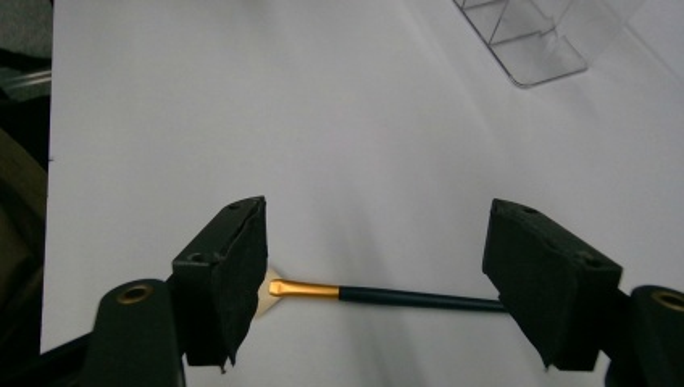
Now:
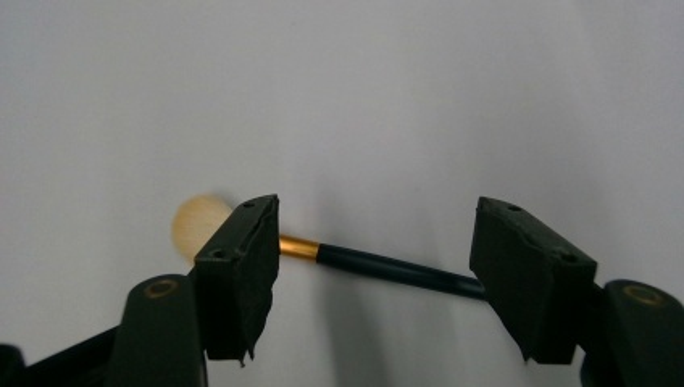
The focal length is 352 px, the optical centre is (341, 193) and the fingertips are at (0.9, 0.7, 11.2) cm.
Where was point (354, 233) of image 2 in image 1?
[373, 274]
